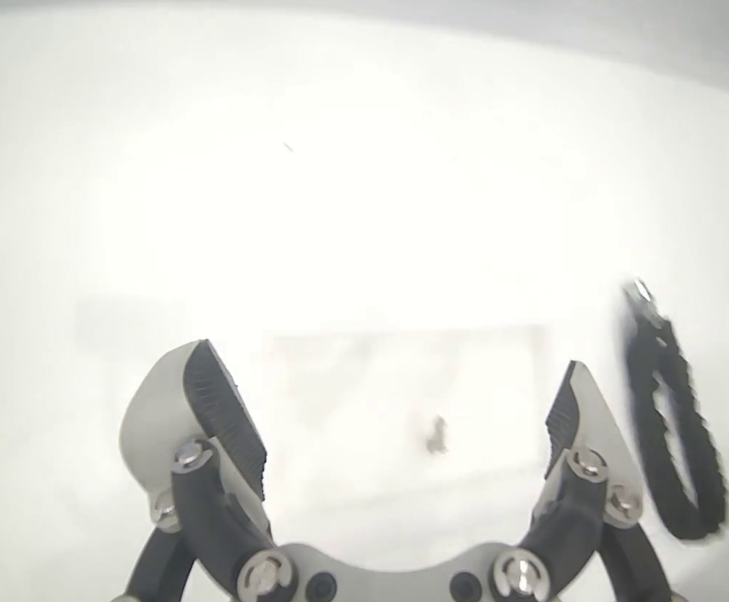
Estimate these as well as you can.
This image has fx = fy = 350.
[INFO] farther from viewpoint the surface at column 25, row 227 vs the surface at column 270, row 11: the surface at column 270, row 11
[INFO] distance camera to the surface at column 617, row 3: 41.5 centimeters
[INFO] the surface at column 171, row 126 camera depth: 26.2 centimeters
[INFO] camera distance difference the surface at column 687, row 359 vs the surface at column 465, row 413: 7.8 centimeters
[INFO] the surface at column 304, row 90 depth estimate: 29.1 centimeters
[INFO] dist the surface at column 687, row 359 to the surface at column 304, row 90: 47.4 centimeters
